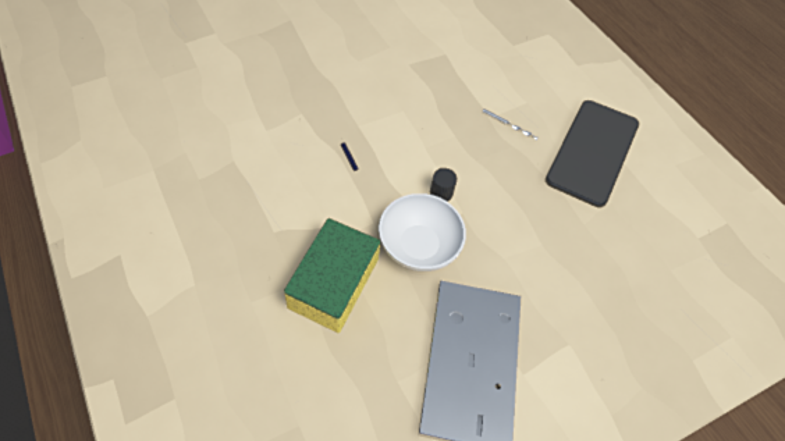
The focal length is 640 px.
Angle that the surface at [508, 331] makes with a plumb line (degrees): 89
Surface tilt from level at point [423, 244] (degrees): 0
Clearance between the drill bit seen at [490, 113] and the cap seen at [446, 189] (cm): 11
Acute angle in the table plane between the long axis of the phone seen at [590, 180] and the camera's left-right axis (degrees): 62
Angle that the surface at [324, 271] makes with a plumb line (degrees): 90
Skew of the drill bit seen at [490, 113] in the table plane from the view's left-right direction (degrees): 34
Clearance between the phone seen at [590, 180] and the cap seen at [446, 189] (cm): 10
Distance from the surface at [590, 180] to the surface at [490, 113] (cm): 14
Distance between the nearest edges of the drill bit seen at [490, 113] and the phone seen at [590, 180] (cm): 3
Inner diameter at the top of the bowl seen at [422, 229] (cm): 8
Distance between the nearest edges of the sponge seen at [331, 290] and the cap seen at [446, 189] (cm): 10
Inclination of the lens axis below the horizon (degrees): 59
